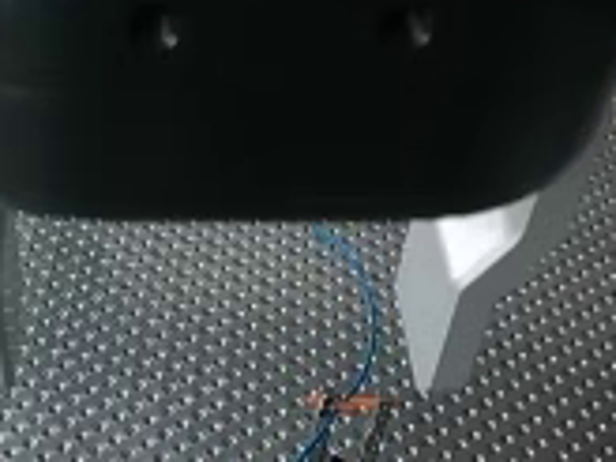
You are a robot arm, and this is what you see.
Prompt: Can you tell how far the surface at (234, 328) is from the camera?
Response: About 773 millimeters

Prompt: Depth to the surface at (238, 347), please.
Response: About 757 millimeters

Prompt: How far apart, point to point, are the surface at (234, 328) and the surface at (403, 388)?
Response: About 118 millimeters

